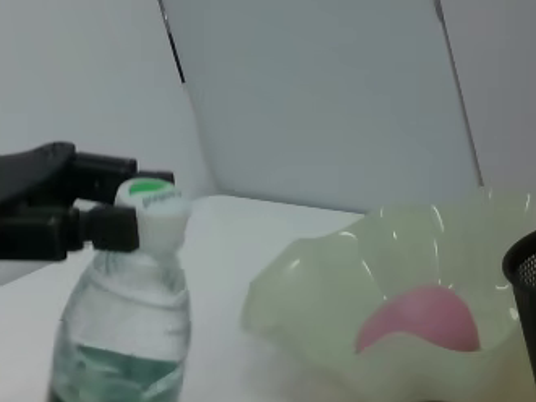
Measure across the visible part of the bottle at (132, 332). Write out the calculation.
Actual size: about 6.0 cm
Edges: (60, 322), (190, 341)
Apparent size = sqrt((190 - 60)^2 + (341 - 322)^2) = 131 px
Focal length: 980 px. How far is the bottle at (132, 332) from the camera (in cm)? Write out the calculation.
Distance from the camera = focal length * actual size / apparent size = 980 * 6.0 / 131 = 44.9 cm
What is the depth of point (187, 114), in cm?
105.7
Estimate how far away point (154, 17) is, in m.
1.040
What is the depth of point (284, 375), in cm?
59.2
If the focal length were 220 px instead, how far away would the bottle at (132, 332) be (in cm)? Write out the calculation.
Distance from the camera = focal length * actual size / apparent size = 220 * 6.0 / 131 = 10.1 cm
